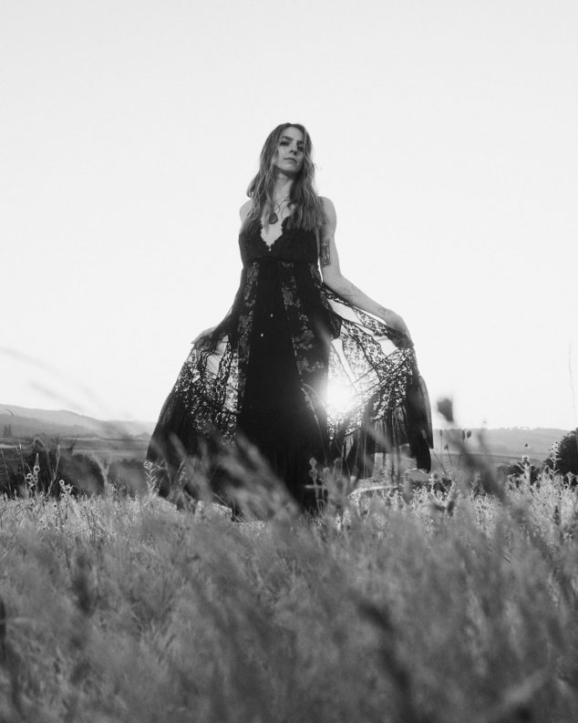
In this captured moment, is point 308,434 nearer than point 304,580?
No

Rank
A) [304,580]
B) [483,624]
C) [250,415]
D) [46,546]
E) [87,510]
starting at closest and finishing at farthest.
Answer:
[483,624]
[304,580]
[46,546]
[87,510]
[250,415]

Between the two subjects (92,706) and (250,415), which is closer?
(92,706)

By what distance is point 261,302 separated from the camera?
4.73m

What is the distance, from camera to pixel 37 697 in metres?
1.48

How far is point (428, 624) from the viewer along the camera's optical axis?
3.88ft

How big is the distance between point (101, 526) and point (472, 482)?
5.69 feet

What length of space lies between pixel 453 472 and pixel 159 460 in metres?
2.63

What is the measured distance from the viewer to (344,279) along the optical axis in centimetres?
484

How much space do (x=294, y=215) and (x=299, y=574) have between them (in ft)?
10.1

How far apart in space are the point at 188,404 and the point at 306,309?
0.99 meters

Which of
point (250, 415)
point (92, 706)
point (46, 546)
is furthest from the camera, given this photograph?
point (250, 415)

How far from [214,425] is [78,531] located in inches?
57.6

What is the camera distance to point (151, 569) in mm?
2285

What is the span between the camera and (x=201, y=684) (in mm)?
1273

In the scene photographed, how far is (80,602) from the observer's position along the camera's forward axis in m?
1.17

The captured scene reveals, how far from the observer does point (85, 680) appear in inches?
57.7

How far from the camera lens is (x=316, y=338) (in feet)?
15.1

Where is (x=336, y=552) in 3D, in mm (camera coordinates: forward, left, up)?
(2318, -155, -620)

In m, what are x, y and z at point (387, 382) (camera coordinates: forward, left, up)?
(4.40, -0.61, -0.13)

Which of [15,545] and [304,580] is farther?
[15,545]

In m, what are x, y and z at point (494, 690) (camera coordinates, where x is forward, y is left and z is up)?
(0.92, -0.26, -0.42)

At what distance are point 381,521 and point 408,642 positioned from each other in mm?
1880
